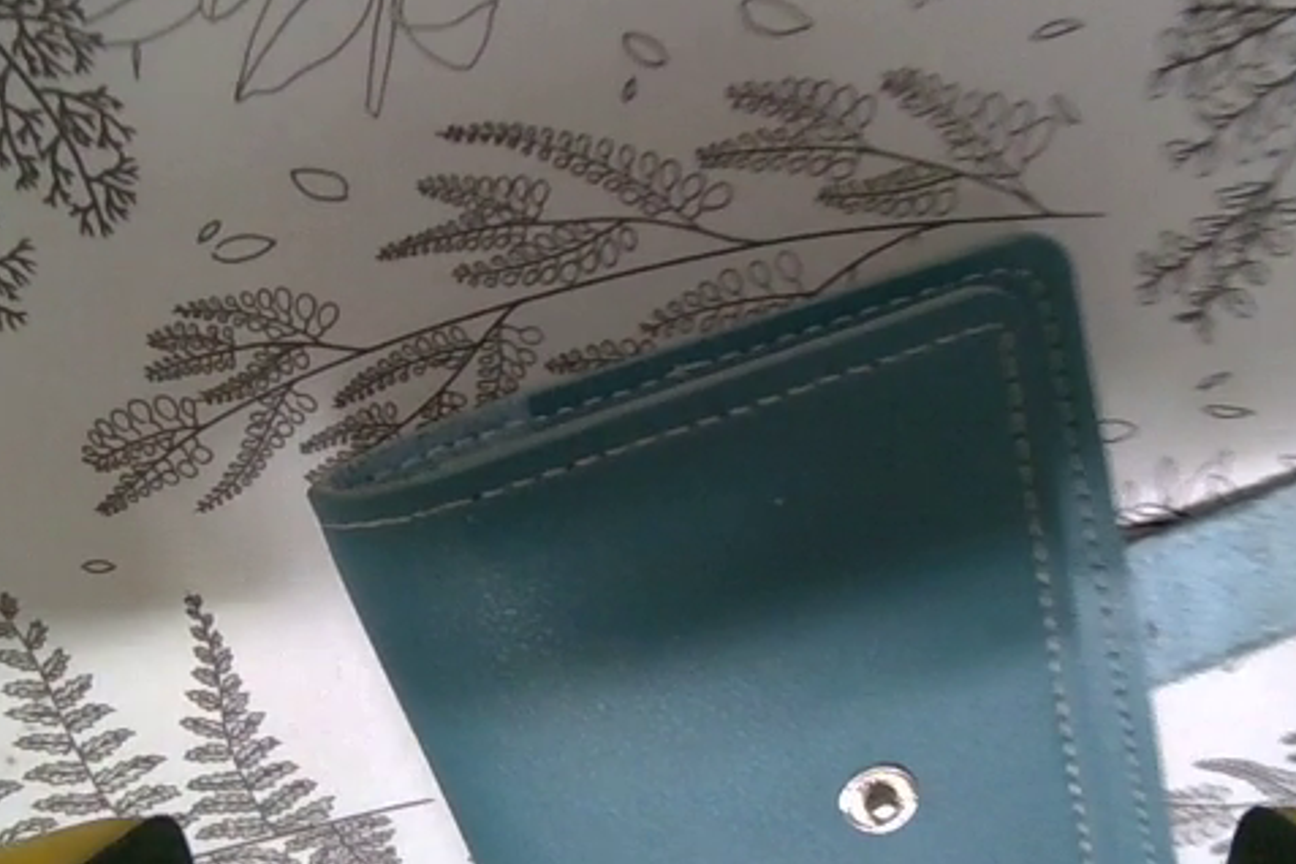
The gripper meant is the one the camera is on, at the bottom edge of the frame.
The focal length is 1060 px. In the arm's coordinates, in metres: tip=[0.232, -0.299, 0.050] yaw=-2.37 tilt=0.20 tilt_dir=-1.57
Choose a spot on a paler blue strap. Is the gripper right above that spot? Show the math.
Paler blue strap: pixel (1224, 569)
Spot straight below the gripper: (680, 737)
Gap right in the image ≈ 0.071 m
Gap up in the image ≈ 0.008 m
Image right, in the arm's axes = (cos(yaw), sin(yaw)) = (cos(-2.37), sin(-2.37)) = (-0.717, -0.697)
Image up, in the arm's axes = (-sin(yaw), cos(yaw)) = (0.697, -0.717)
Move = gap right · image right + gap up · image up = 0.071 · (-0.717, -0.697) + 0.008 · (0.697, -0.717) = (-0.045, -0.055) m
New position = tip + move = (0.232, -0.299) + (-0.045, -0.055) = (0.187, -0.354) m
Length of the move = √((-0.045)² + (-0.055)²) = 0.071 m
Lined up (within 0.02 m)? 0.071 ≥ 0.02, so no
